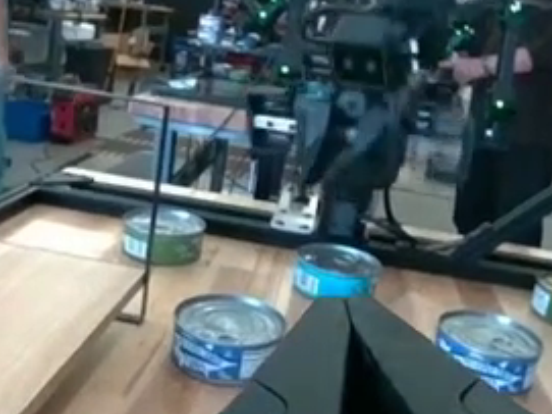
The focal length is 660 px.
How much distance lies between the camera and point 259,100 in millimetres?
555

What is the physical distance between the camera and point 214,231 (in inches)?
30.86

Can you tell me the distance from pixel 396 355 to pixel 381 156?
0.446 meters

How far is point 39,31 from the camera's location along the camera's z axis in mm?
4187

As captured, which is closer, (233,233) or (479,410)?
(479,410)

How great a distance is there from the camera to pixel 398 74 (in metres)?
0.511

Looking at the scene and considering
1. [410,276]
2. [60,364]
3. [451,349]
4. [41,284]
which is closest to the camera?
[60,364]

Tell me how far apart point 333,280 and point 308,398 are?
559 millimetres

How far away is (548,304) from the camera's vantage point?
2.191 ft

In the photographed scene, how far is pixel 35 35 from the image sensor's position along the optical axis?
165.24 inches

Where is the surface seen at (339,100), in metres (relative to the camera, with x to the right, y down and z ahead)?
(0.050, -0.083, 0.521)

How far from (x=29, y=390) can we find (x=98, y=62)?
405.2 centimetres

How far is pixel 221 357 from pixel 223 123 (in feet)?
4.614

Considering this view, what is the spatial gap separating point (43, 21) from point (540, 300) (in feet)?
13.453

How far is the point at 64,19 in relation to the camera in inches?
163.17

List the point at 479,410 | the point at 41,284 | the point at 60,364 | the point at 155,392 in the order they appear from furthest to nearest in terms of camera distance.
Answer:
the point at 41,284 > the point at 155,392 > the point at 60,364 > the point at 479,410

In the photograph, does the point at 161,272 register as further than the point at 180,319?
Yes

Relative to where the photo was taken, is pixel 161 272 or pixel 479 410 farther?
pixel 161 272

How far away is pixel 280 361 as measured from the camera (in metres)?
0.079

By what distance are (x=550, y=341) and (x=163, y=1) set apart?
388.3 cm

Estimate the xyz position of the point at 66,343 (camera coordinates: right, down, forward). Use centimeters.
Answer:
(-12.9, 8.4, 40.8)

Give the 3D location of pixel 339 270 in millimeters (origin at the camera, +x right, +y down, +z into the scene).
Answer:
(61, 61, 631)

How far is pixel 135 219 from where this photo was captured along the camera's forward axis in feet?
2.268
